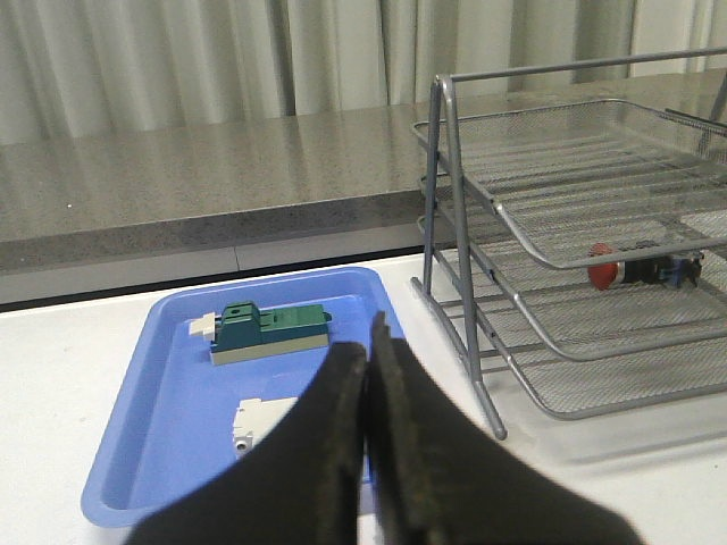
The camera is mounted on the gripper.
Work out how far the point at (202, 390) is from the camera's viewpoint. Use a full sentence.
The distance between the lens and the point at (202, 390) is 52.8 centimetres.
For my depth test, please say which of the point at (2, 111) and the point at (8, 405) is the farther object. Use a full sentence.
From the camera's viewpoint, the farther of the point at (2, 111) and the point at (8, 405) is the point at (2, 111).
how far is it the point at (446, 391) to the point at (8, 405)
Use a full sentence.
The straight-line distance between the point at (446, 391) and the point at (8, 405) is 41.5 centimetres.
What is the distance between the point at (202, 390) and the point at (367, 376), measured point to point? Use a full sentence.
The estimated distance from the point at (367, 376) to the point at (202, 390) is 45.7 centimetres.
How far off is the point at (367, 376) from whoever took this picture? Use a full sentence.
The point at (367, 376) lies at roughly 11.1 centimetres from the camera.
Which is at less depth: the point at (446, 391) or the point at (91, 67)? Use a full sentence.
Of the point at (446, 391) and the point at (91, 67), nearest the camera position is the point at (446, 391).
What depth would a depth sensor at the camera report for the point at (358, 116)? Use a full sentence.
Looking through the camera, the point at (358, 116) is about 117.6 centimetres away.
